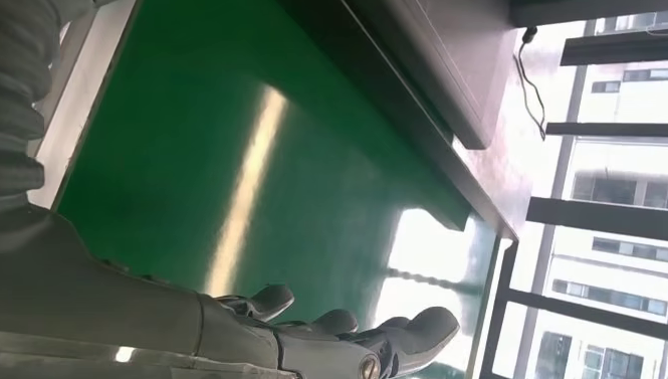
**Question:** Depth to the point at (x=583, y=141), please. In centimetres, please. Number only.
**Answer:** 315.0

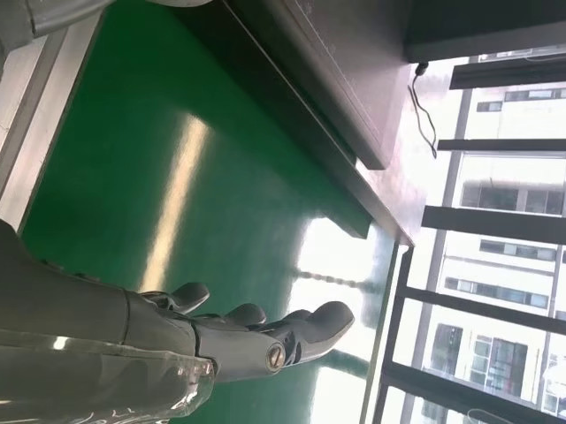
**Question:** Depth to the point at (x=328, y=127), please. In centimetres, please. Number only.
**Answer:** 42.3

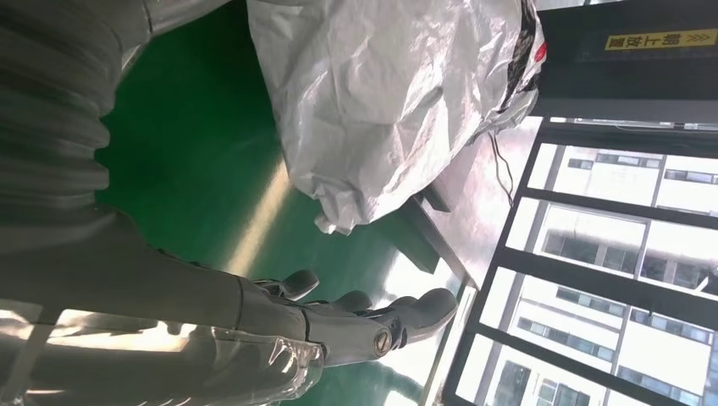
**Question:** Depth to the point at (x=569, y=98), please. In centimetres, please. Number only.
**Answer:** 44.2

